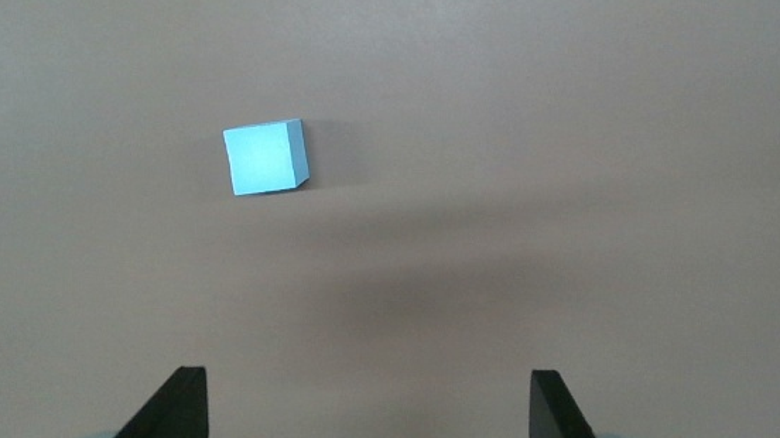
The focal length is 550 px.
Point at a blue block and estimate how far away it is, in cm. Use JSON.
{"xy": [267, 153], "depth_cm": 49.6}
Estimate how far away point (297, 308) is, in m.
0.588
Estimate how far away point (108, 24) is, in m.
0.540
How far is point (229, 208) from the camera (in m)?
0.571
